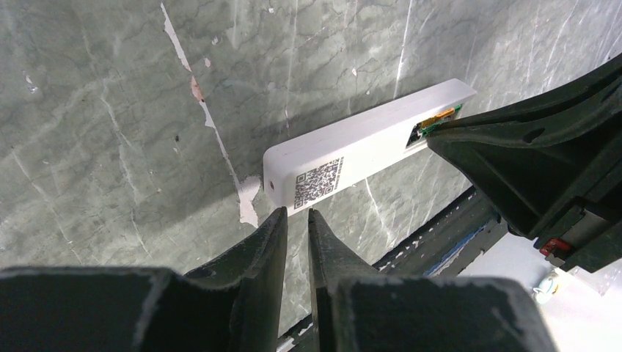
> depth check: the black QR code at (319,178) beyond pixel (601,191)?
yes
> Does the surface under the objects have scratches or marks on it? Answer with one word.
Yes
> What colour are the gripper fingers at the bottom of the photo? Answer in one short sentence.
The gripper fingers are black.
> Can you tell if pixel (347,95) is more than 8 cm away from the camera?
yes
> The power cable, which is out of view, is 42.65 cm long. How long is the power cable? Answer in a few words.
42.65 cm
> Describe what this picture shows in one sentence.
A long white block with a printed code on one end lies on a worn grey surface, with dark gripper fingers at the bottom of the view and another dark gripper touching the block's far end.
